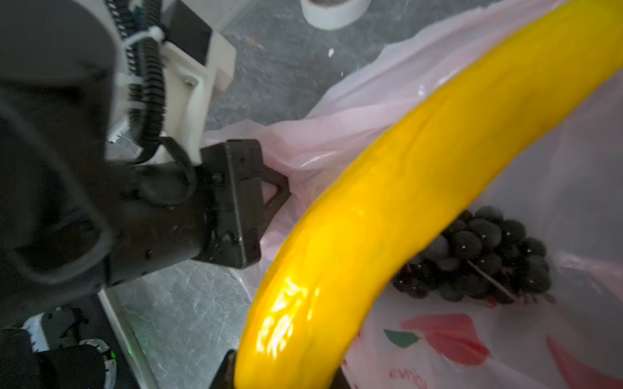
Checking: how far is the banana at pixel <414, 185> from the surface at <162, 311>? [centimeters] Approximately 30.8 cm.
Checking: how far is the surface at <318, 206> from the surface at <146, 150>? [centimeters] Approximately 11.5 cm.
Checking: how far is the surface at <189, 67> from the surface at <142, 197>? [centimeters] Approximately 7.8 cm.
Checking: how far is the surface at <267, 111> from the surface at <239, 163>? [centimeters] Approximately 21.1 cm.
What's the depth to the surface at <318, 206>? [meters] Approximately 0.067 m.
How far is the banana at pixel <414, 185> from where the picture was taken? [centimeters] Approximately 6.6 cm.
